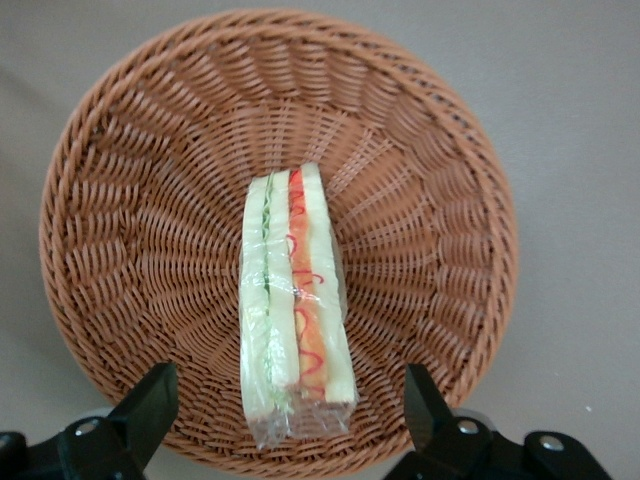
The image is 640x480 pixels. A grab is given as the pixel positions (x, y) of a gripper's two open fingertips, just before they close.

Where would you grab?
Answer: [[228, 352], [365, 324]]

